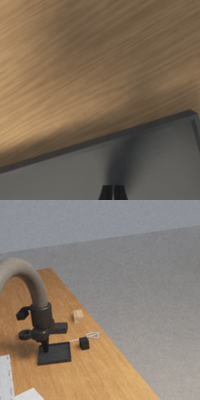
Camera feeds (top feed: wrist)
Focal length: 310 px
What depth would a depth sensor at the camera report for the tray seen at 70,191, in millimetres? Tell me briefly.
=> The depth of the tray seen at 70,191 is 147 millimeters.
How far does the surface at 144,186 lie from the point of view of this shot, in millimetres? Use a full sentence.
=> The photo places the surface at 144,186 at a depth of 146 millimeters.
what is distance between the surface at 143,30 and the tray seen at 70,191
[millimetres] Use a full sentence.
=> The segment joining the surface at 143,30 and the tray seen at 70,191 has a length of 84 millimeters.
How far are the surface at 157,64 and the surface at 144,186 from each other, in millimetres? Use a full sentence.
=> The direct distance between the surface at 157,64 and the surface at 144,186 works out to 58 millimeters.
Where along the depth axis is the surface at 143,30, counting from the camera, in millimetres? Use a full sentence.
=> The camera sees the surface at 143,30 at a depth of 140 millimeters.
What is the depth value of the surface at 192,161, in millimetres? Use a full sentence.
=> The z-distance from the camera to the surface at 192,161 is 143 millimeters.
